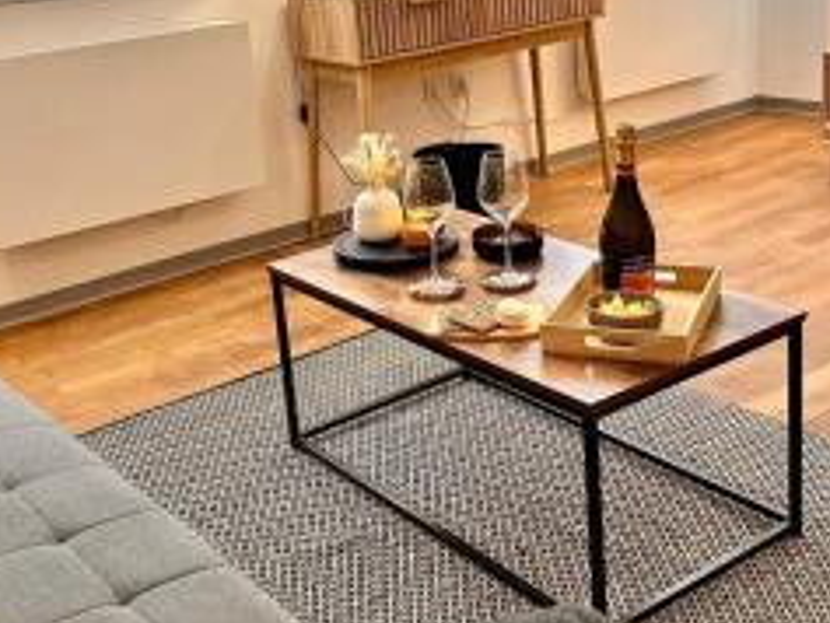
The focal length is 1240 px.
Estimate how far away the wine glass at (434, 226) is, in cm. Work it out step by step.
Endpoints: (427, 156), (438, 303)
Real span: about 26.7 cm
Span in the image = sqrt((438 - 427)^2 + (303 - 156)^2) = 147 px
Depth = focal length * real span / span in the image = 1240 * 26.7 / 147 = 225.2 cm
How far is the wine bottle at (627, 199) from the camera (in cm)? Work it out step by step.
Endpoints: (621, 126), (621, 289)
Real span: about 26.7 cm
Span in the image = 289 - 126 = 163 px
Depth = focal length * real span / span in the image = 1240 * 26.7 / 163 = 203.1 cm
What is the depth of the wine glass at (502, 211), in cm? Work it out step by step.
Endpoints: (501, 146), (507, 294)
Real span: about 25.7 cm
Span in the image = sqrt((507 - 501)^2 + (294 - 146)^2) = 148 px
Depth = focal length * real span / span in the image = 1240 * 25.7 / 148 = 215.3 cm
